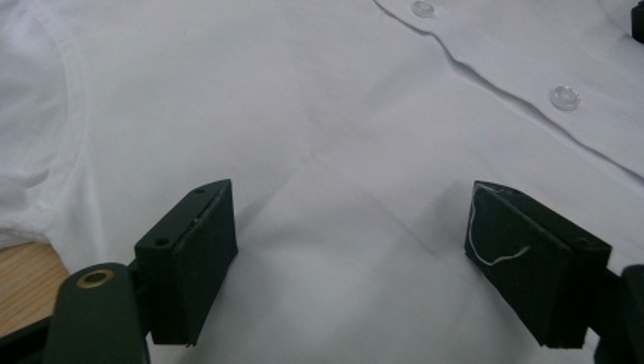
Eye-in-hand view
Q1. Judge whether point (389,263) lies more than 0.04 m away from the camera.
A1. yes

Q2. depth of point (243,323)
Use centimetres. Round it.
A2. about 8 cm

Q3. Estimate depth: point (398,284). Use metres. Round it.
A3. about 0.10 m

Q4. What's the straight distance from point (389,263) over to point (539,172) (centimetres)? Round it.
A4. about 6 cm

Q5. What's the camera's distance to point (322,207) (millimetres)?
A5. about 105 mm

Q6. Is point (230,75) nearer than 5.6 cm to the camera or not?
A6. no

